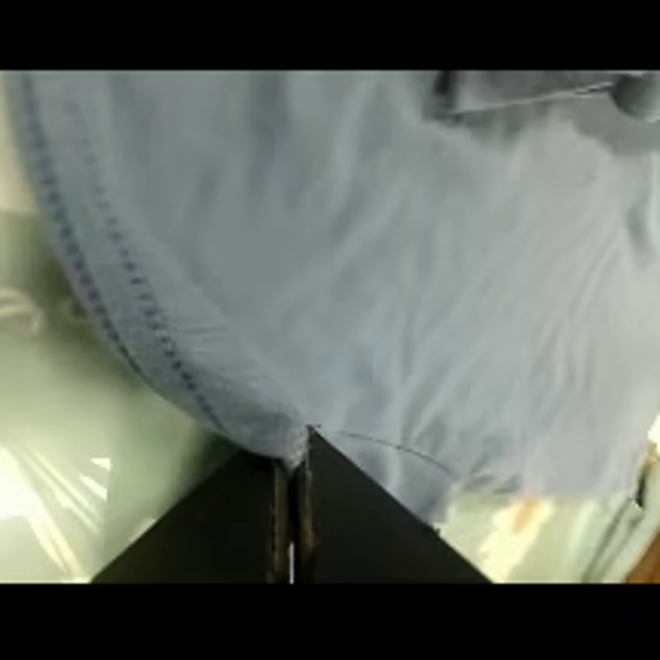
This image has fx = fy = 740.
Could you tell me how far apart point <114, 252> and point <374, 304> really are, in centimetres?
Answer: 10.8
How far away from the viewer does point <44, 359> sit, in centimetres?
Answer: 15.1
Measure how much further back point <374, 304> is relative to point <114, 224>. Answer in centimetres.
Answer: 9.2
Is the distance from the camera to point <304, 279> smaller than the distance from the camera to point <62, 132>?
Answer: no
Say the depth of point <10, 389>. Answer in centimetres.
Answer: 14.8
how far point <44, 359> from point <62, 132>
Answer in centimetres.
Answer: 4.7
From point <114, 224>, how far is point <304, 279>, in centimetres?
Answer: 7.1
